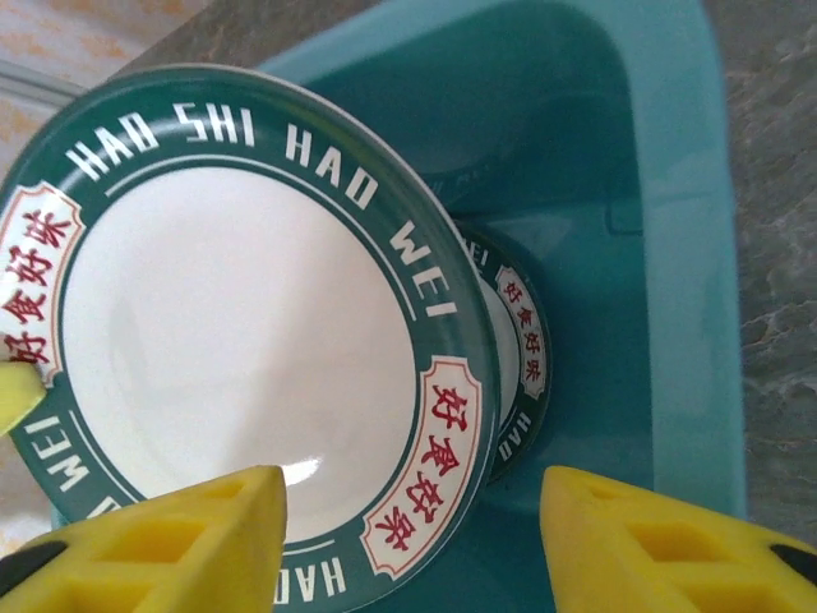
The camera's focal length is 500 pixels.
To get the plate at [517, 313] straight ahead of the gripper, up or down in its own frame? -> Down.
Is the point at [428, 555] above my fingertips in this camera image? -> No.
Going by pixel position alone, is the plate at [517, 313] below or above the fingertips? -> Above.
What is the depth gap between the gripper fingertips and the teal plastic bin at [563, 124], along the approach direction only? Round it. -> 12 cm.
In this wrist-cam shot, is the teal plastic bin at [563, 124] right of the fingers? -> Yes.
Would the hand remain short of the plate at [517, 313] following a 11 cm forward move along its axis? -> Yes.
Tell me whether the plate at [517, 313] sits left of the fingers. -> No.
